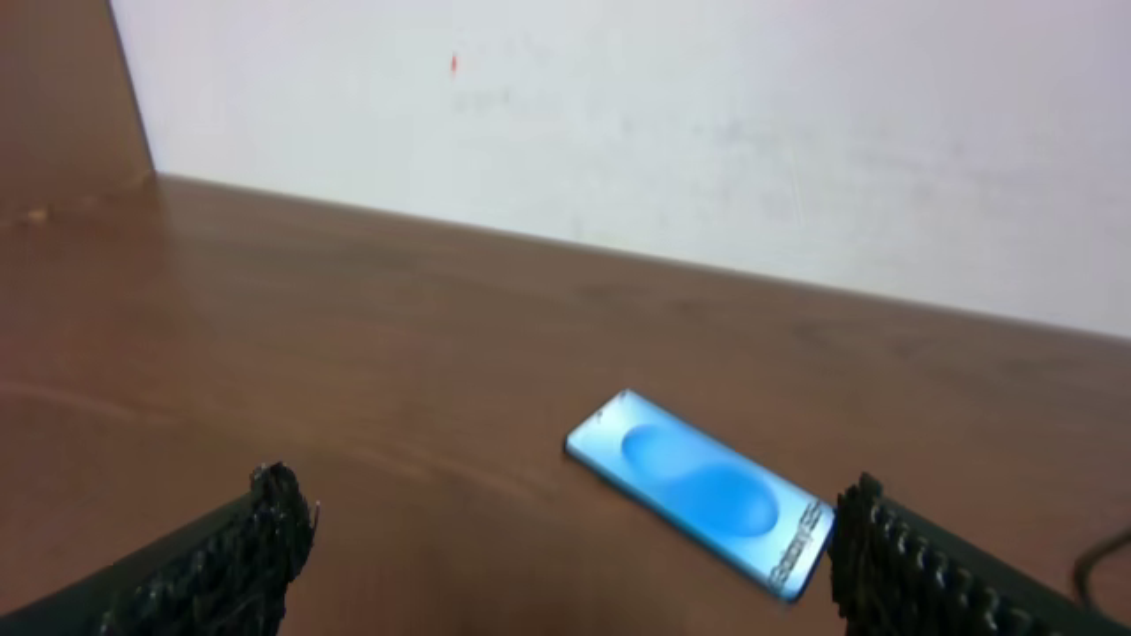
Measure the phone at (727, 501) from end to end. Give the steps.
Actual size ≈ 15.6 cm
Edges: (596, 413), (816, 560)
Size in the image = √((816 - 596)² + (560 - 413)²) = 265 px
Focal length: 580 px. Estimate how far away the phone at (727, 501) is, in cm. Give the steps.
Distance = focal length · actual size / size in the image = 580 · 15.6 / 265 = 34.1 cm
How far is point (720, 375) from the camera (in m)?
0.46
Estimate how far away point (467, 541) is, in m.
0.30
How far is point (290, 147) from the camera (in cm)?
61.9
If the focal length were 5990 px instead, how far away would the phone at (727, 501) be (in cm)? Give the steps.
Distance = focal length · actual size / size in the image = 5990 · 15.6 / 265 = 352.6 cm
